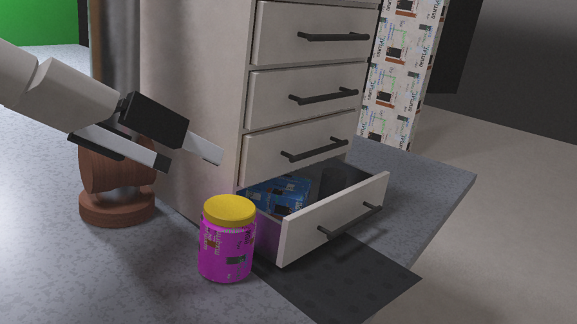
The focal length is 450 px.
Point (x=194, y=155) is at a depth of 770 millimeters.
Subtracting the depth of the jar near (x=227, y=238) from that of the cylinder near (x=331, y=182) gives 246 millimeters.
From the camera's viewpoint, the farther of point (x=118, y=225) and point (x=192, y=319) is point (x=118, y=225).
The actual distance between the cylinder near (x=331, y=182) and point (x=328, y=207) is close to 129 millimeters.
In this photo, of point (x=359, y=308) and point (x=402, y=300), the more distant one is point (x=402, y=300).
